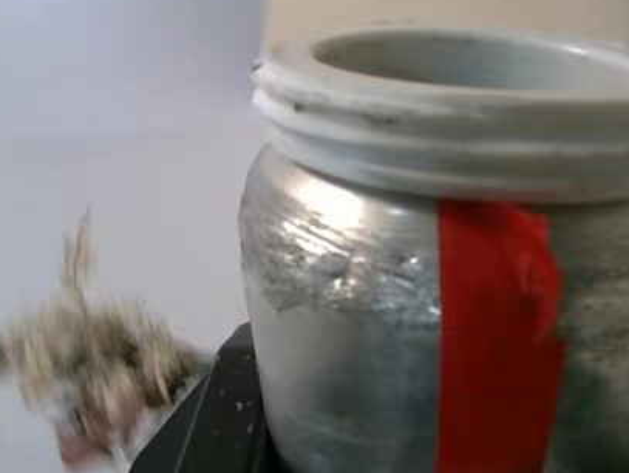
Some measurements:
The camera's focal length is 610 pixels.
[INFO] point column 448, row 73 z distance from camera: 0.073 metres
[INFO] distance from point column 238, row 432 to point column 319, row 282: 0.019 metres
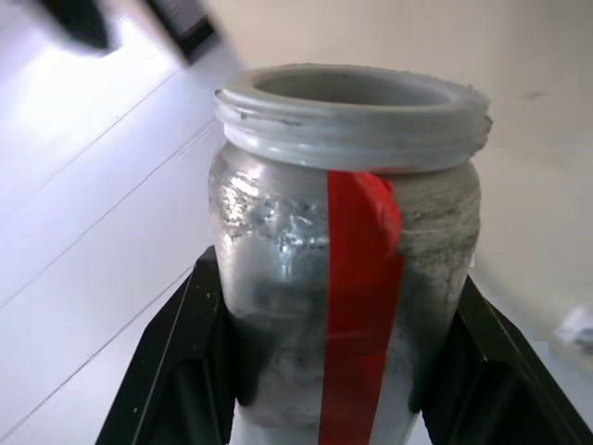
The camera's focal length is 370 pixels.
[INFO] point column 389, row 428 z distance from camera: 0.071 metres
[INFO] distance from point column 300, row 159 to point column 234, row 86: 0.019 metres
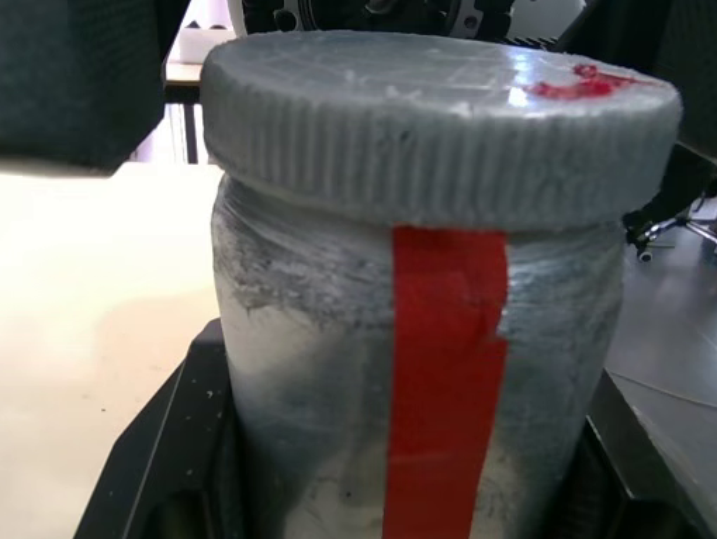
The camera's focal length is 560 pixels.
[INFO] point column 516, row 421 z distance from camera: 0.057 metres
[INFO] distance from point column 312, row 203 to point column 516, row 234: 0.019 metres
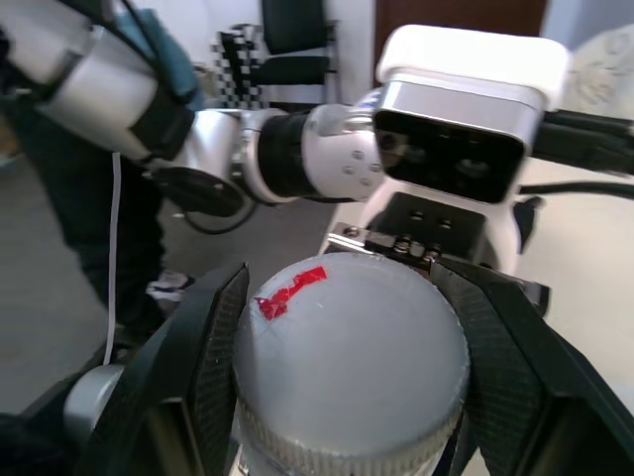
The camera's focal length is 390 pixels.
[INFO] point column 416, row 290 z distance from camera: 0.085 metres
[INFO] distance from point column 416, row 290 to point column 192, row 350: 0.048 metres
